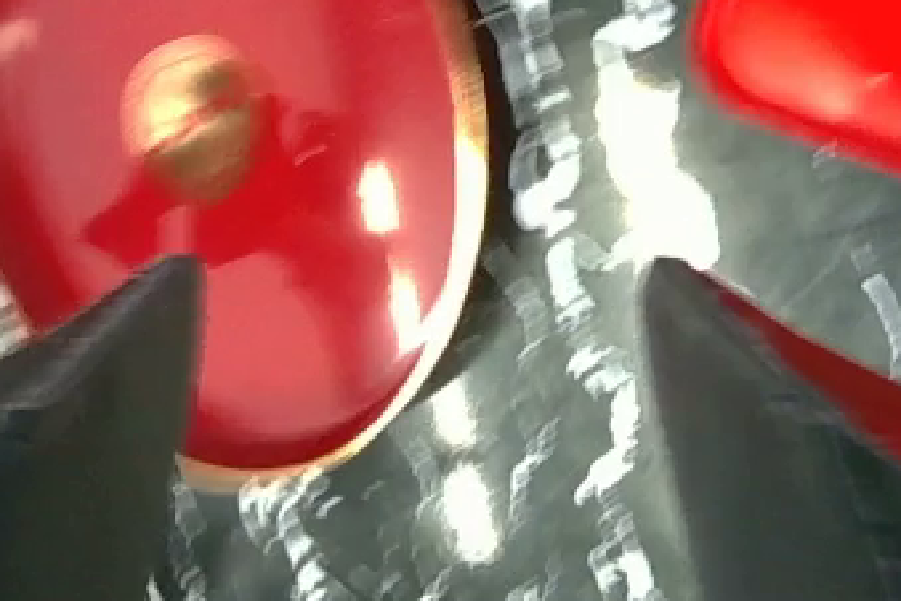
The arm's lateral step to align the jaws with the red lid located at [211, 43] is 8.8 cm left.
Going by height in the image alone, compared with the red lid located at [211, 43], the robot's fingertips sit lower.
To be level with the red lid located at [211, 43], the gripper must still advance 23.0 cm.
